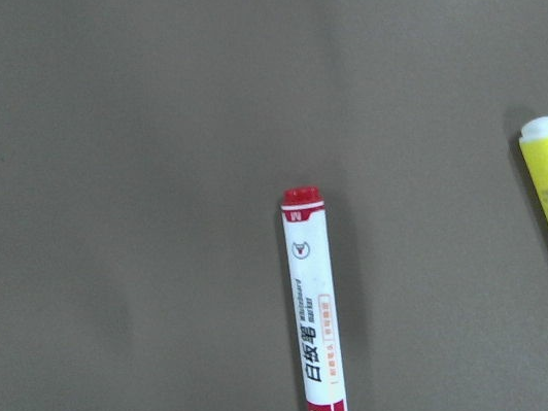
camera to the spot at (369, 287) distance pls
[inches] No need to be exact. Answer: 7
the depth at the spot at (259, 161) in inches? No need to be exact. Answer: 7
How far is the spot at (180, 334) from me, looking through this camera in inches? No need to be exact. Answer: 7
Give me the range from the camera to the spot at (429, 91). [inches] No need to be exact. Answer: 7
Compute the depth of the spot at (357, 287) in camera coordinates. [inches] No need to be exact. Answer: 7
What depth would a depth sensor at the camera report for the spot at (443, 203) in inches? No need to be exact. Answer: 7
